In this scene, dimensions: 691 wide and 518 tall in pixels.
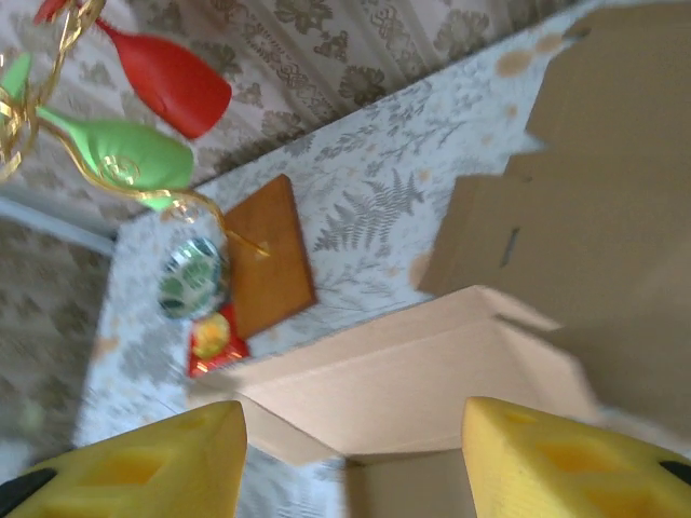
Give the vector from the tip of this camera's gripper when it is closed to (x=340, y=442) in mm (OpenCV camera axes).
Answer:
(-8, 126, 274)

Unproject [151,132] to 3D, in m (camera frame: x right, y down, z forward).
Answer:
(-0.211, -0.136, 0.448)

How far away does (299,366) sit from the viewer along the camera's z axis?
0.267 metres

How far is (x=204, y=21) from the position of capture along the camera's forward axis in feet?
1.596

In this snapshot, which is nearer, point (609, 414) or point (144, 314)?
point (609, 414)

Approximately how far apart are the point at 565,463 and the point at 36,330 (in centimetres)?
90.0

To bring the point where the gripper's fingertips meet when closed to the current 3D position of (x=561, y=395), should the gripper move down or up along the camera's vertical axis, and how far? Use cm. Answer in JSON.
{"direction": "down", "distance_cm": 5.0}

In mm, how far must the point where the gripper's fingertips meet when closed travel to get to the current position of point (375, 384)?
203

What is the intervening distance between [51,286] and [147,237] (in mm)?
206

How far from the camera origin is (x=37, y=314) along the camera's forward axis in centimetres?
75.0

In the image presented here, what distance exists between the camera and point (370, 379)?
28.3 cm

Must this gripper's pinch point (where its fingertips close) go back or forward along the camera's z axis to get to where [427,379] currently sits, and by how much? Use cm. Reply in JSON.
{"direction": "forward", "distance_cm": 18.8}

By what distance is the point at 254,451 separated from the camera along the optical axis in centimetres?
48.8

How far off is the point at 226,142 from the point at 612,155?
0.532 m

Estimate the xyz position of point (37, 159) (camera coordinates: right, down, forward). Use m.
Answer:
(-0.511, -0.163, 0.684)

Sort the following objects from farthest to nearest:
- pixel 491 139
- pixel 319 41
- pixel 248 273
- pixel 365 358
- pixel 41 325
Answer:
1. pixel 41 325
2. pixel 248 273
3. pixel 319 41
4. pixel 491 139
5. pixel 365 358

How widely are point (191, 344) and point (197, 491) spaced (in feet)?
1.849

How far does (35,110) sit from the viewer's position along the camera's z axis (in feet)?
1.138

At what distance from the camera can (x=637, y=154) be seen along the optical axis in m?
0.371

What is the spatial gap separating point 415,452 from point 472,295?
0.749 ft

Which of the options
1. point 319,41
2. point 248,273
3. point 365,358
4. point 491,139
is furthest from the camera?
point 248,273

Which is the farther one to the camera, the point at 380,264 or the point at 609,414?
the point at 380,264

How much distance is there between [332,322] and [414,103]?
0.985 ft

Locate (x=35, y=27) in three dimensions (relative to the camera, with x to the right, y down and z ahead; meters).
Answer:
(-0.364, -0.268, 0.484)

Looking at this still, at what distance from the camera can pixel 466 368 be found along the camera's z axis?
27.1cm

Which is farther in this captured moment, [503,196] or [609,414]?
[503,196]

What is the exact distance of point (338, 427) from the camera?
344 mm
